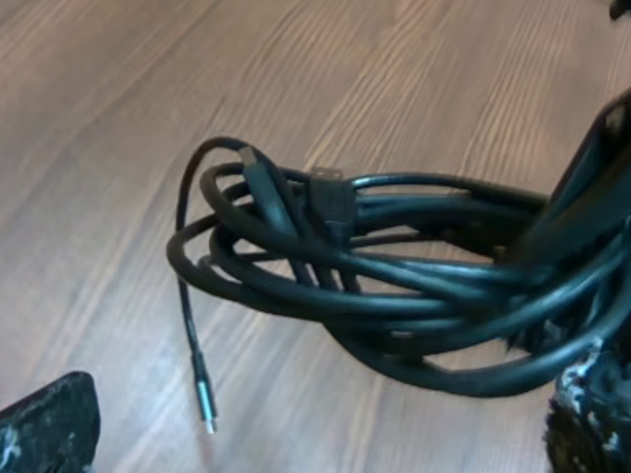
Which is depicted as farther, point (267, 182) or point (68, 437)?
point (267, 182)

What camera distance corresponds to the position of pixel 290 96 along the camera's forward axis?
2.100 ft

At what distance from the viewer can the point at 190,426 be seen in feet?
1.57

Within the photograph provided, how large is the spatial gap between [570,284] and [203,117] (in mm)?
543

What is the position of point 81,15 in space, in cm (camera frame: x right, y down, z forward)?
(-27.9, -26.3, 63.3)

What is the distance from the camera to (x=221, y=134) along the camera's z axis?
0.60 meters

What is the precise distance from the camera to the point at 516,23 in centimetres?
77.2

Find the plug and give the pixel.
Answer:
[206, 406]

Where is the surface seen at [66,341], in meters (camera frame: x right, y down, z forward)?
(-0.222, 0.094, 0.486)

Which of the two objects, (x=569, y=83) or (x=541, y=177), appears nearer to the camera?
(x=541, y=177)

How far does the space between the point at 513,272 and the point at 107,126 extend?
0.55 metres

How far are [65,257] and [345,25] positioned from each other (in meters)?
0.45

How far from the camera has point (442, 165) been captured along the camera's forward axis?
641mm

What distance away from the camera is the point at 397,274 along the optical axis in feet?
0.39

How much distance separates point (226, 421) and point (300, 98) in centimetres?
37.2

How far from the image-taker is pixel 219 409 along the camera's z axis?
0.49 meters

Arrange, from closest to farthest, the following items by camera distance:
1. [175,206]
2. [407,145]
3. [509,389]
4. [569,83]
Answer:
1. [509,389]
2. [175,206]
3. [407,145]
4. [569,83]

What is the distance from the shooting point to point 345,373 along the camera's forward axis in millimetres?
521

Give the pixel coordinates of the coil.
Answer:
[363, 274]
